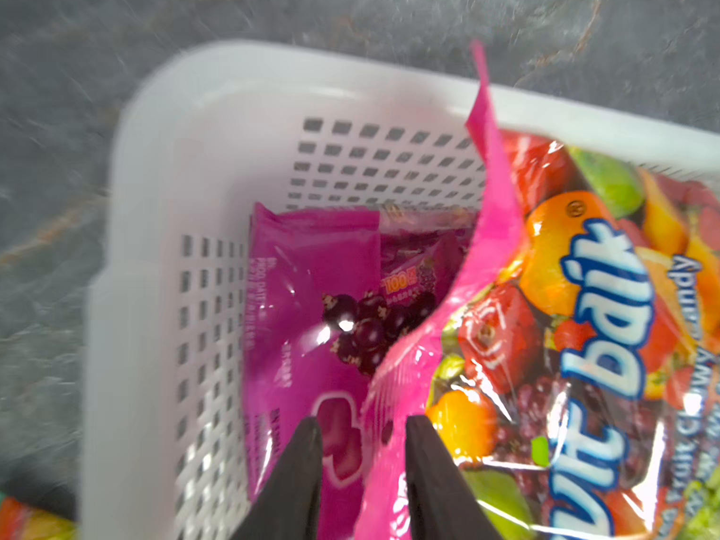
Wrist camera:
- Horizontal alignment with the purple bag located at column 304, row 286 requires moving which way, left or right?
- My answer: left.
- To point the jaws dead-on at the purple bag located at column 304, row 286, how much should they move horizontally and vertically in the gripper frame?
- It's 2cm left and 2cm up in the gripper's frame.
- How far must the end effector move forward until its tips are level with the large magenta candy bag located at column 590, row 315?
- 4cm more.
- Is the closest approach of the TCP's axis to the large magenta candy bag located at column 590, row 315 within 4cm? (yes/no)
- no
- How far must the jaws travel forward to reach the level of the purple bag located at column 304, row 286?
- 4cm more.
